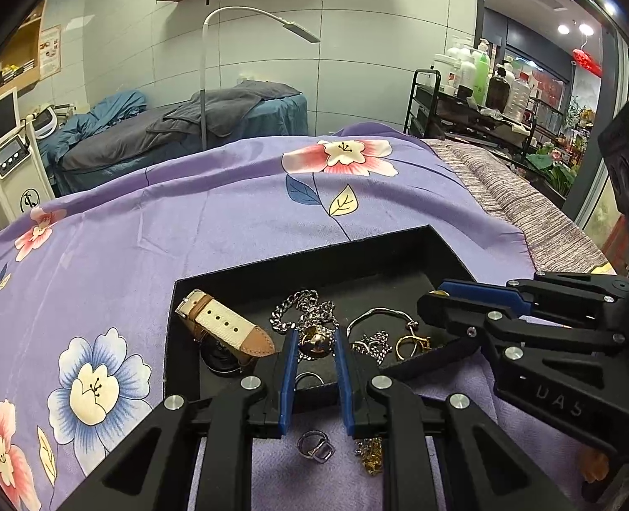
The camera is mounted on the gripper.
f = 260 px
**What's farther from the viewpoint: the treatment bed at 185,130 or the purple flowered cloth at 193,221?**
the treatment bed

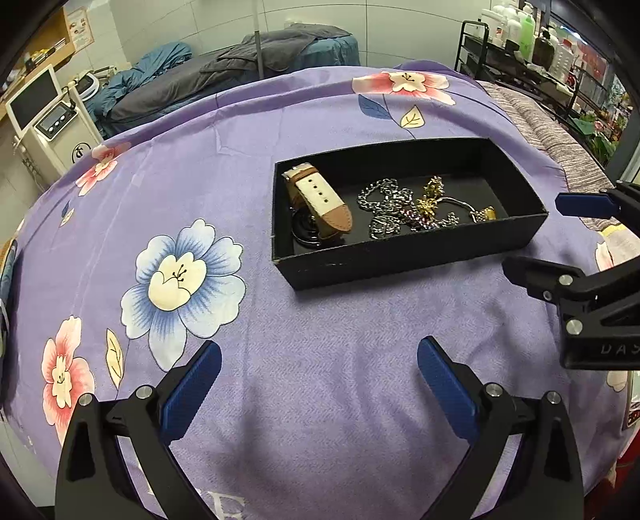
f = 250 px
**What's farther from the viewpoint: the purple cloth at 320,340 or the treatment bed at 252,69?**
the treatment bed

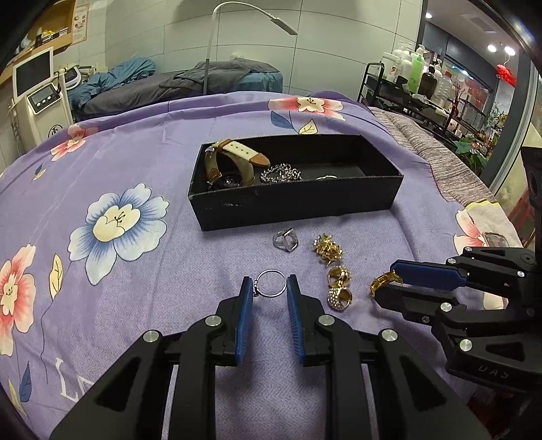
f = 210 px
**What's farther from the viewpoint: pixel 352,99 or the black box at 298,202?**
pixel 352,99

